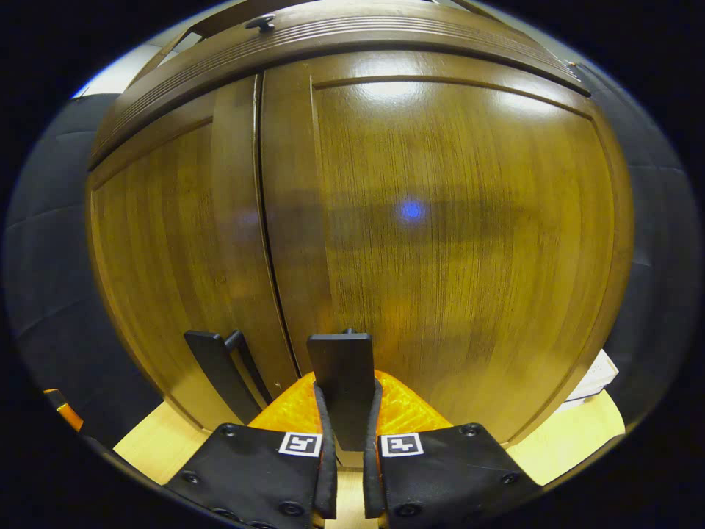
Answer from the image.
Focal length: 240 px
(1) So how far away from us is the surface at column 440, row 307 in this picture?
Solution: The camera is 13.2 centimetres from the surface at column 440, row 307.
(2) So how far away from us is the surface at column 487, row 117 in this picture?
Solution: The camera is 9.3 centimetres from the surface at column 487, row 117.
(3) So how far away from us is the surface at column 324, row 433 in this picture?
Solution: The camera is 6.5 centimetres from the surface at column 324, row 433.
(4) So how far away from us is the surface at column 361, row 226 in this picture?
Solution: The camera is 12.4 centimetres from the surface at column 361, row 226.
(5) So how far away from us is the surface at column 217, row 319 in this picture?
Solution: The camera is 15.5 centimetres from the surface at column 217, row 319.
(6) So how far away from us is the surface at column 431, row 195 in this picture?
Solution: The camera is 11.4 centimetres from the surface at column 431, row 195.
